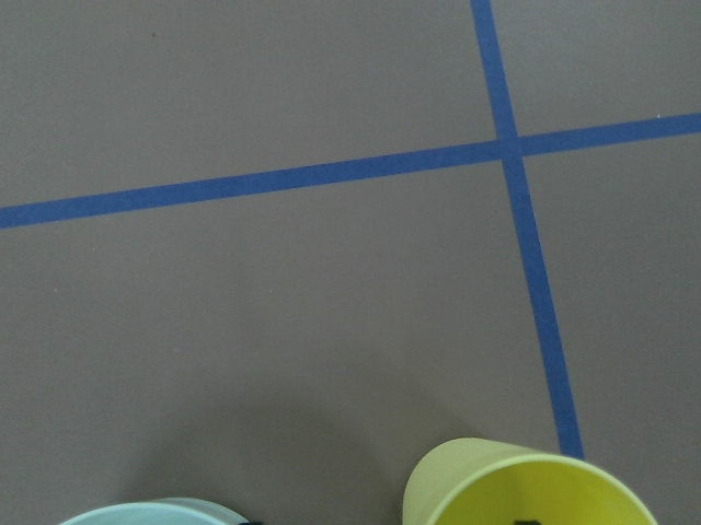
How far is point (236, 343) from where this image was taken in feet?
0.74

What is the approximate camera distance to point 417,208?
0.779ft

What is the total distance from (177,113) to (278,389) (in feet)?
0.45

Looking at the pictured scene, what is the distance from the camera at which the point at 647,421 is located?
22.5 cm

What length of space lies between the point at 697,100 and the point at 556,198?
0.291 ft

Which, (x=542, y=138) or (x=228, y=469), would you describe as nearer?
(x=228, y=469)

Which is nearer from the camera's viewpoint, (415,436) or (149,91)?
(415,436)

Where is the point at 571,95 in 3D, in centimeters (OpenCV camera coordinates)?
(10.7, -8.3, 24.7)

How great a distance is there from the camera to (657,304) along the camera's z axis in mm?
233

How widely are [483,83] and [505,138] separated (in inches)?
1.16

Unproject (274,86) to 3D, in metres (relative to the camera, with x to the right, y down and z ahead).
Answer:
(-0.037, -0.086, 0.245)

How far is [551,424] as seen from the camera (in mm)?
224

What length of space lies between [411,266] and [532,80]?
0.362 feet

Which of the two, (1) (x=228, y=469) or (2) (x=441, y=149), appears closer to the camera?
(1) (x=228, y=469)

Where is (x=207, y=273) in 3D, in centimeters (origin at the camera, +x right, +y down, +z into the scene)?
(-6.5, 0.4, 23.1)

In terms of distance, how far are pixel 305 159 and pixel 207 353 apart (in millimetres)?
100

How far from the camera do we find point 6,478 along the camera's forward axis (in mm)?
215

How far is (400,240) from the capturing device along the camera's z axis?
0.771 ft

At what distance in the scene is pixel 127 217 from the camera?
0.23m

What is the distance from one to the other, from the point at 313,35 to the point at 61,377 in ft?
0.65

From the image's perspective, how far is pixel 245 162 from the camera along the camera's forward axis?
0.784 feet
